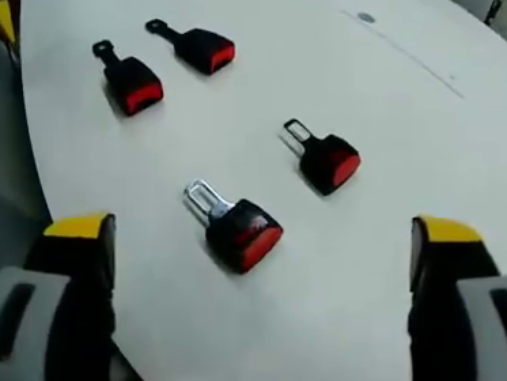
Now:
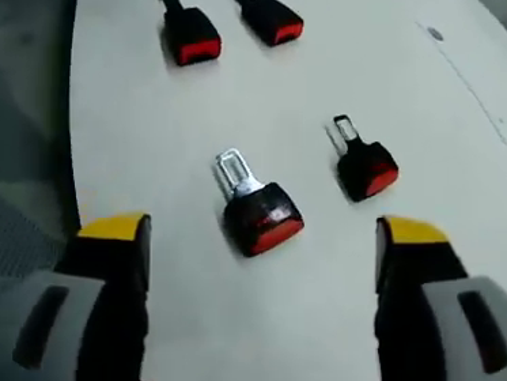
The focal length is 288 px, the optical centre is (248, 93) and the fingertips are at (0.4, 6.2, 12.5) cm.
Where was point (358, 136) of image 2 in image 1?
[311, 135]
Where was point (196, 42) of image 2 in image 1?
[139, 90]
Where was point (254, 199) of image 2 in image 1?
[229, 219]
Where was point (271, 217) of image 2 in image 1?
[250, 231]
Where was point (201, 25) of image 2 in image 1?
[140, 72]
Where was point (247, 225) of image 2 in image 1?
[230, 244]
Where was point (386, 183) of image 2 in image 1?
[351, 169]
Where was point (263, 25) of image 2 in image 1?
[197, 56]
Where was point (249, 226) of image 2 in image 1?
[232, 245]
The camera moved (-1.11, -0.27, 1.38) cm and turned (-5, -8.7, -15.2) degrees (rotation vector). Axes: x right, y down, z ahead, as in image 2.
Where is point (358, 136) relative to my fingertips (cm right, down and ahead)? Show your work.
In image 1: (311, 135)
Lens distortion: too large to triangulate
Depth ≈ 27.2 cm
Right of the camera ≈ 11.0 cm
Down from the camera ≈ 4.3 cm
From the fingertips = (right, down, depth) - fingertips = (11.0, 4.3, 27.2) - (0.4, 6.2, 12.5) = (10.6, -1.9, 14.7) cm
Between the fingers? no
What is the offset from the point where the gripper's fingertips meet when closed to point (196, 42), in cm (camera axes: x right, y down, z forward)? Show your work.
In image 1: (139, 90)
Lens distortion: small
Without the rotation = (139, 90) rotated by (5, 8.7, 15.2) degrees = (193, 44)
Parallax in x = 193 - 196 = -3 px, too small to triangulate
Depth ≈ 28.1 cm
Right of the camera = (x - centre x) × depth / focal length = (196 - 248) × 28.1 / 288 = -5.1 cm
Down from the camera = (y - centre y) × depth / focal length = (42 - 93) × 28.1 / 288 = -5.0 cm
From the fingertips = (right, down, depth) - fingertips = (-5.1, -5.0, 28.1) - (0.4, 6.2, 12.5) = (-5.5, -11.2, 15.6) cm
Between the fingers? no
